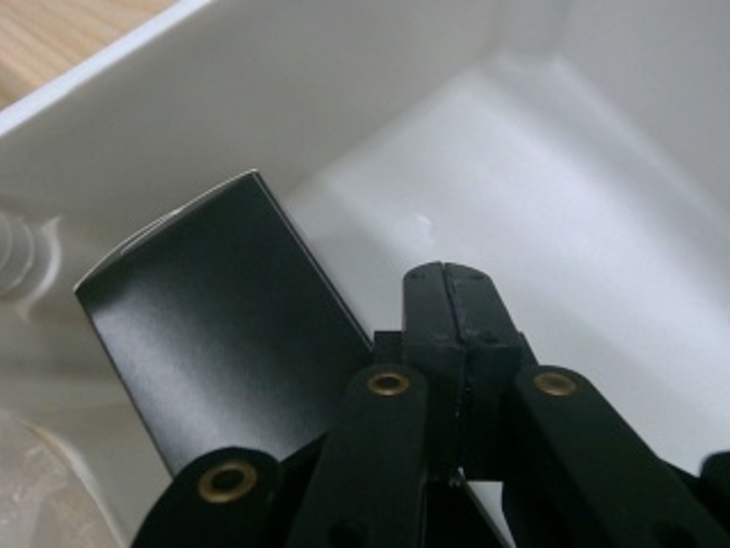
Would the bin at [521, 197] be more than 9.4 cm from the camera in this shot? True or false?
True.
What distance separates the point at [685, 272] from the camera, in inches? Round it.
6
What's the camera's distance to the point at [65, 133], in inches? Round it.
4
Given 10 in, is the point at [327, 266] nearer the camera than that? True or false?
True.
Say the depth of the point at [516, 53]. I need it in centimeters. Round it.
18
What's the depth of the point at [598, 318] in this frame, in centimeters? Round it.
16
